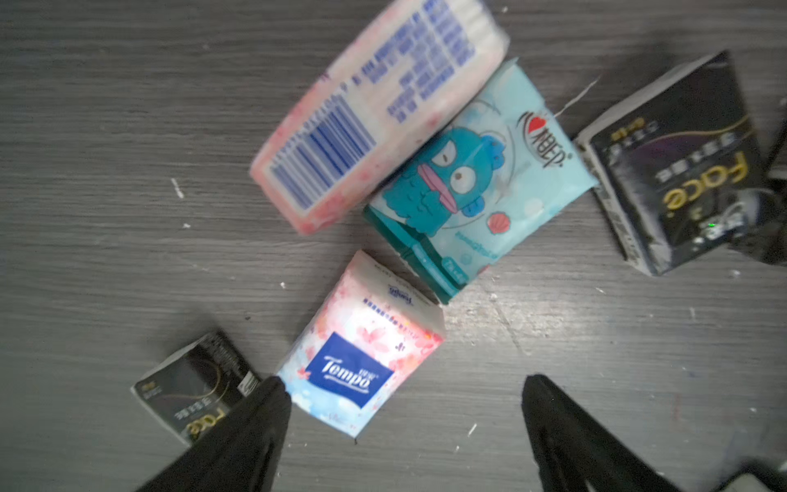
<question>The pink-white packet at pixel (362, 361): how long? A rough figure will do. Tell me briefly.</question>
<answer>Around 8 cm, longest side.</answer>
<question>How about the pink-white packet at pixel (362, 361), does it exceed 2.1 cm across? Write 1 for yes and 0 for no.</question>
<answer>1</answer>
<question>Estimate the real-world distance between the teal packet at pixel (468, 183) and the pink-white packet at pixel (362, 361). A rough figure will do. Tell me briefly.</question>
<answer>That's roughly 9 cm.</answer>
